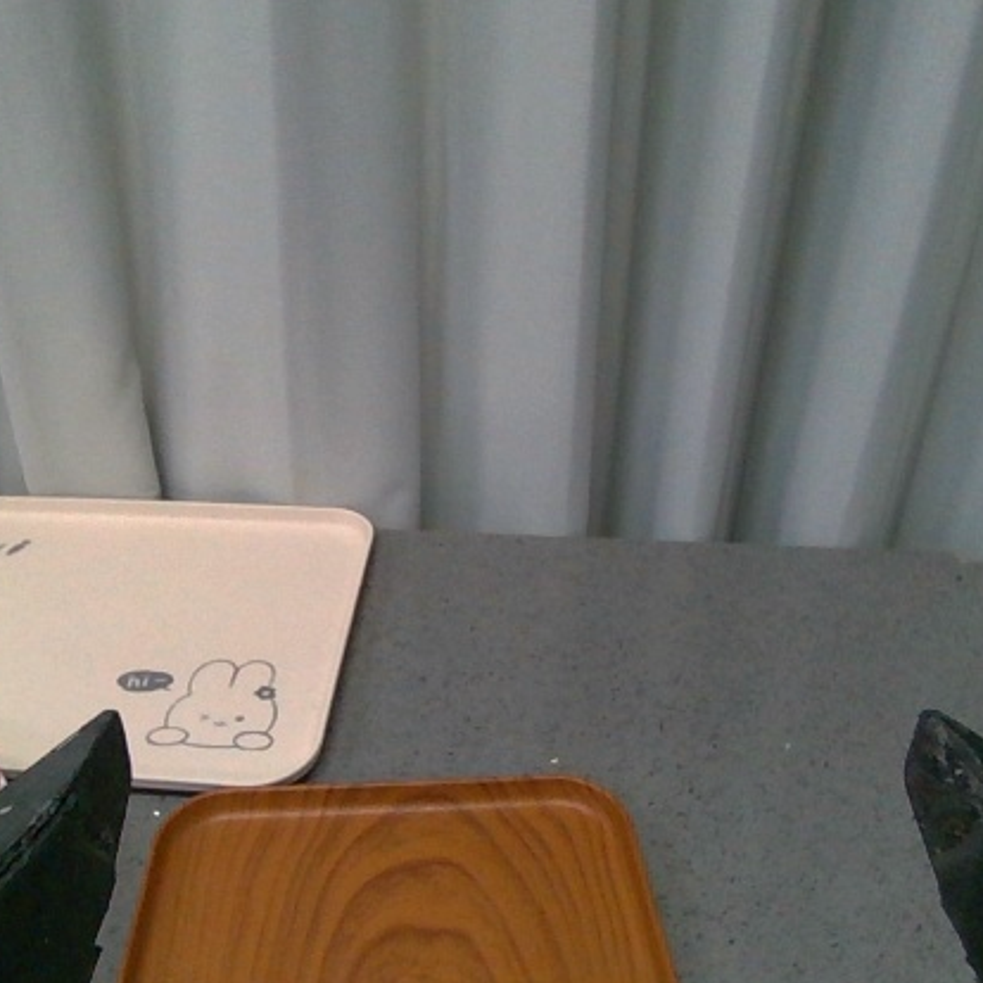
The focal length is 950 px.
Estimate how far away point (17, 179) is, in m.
0.551
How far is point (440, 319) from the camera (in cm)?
61.9
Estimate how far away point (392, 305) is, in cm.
60.3
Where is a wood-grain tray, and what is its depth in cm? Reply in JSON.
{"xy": [454, 927], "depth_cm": 39.9}
